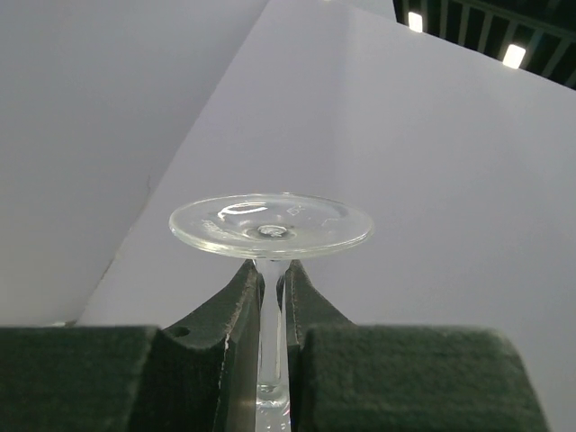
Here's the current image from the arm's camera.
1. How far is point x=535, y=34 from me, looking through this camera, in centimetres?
240.7 cm
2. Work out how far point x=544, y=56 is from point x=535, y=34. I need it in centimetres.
17.9 cm
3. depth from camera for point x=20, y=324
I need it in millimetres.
767 mm
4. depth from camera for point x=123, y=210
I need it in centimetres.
80.1 cm
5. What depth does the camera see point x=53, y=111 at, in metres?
0.568 m
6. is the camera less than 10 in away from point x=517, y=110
No
